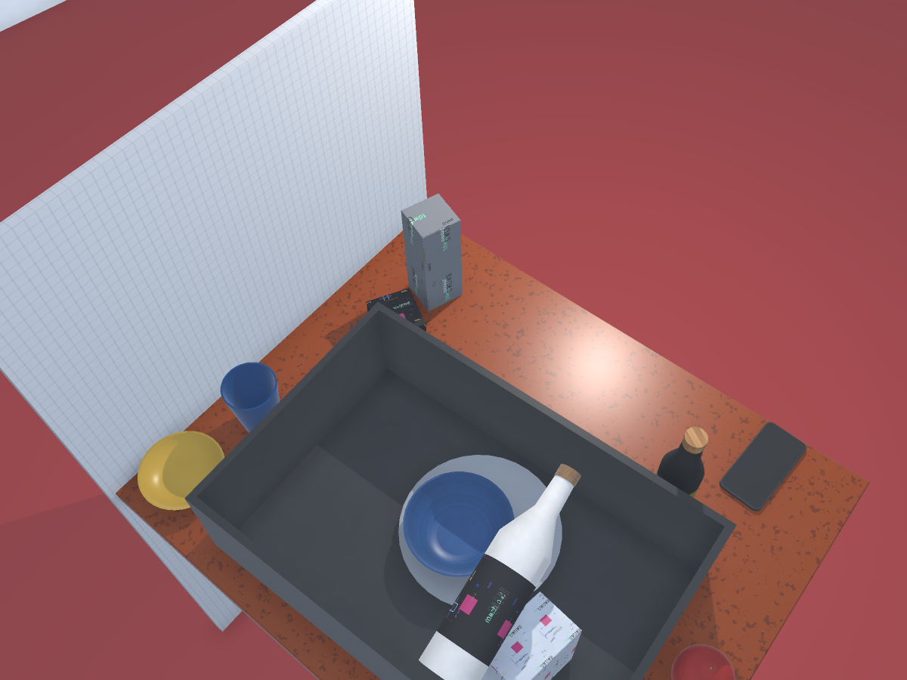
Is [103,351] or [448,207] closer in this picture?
[103,351]

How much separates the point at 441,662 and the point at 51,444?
155.7cm

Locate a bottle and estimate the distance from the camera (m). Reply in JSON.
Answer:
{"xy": [499, 588], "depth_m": 1.069}

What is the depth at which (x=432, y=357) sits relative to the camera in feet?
4.380

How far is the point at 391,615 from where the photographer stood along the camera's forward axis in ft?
4.092

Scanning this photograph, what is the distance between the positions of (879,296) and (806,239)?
25.9cm

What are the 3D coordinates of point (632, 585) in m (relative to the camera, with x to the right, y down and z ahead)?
(0.255, 0.351, 1.263)

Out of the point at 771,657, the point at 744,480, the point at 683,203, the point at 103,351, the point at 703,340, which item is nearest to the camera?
the point at 103,351

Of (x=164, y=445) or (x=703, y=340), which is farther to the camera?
(x=703, y=340)

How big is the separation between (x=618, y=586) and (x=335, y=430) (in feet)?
1.626

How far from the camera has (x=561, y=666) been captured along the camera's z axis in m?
1.183

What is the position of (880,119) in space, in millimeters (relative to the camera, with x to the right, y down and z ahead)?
(1358, -702, 2820)

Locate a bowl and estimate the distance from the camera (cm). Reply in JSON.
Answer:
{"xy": [454, 521], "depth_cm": 131.5}

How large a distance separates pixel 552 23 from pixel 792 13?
847mm

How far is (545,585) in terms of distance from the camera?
4.156 ft

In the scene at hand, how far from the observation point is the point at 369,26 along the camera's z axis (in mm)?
1253

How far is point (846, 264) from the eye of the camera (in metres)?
2.500

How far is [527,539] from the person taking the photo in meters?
1.090

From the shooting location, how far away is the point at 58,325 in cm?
108.4
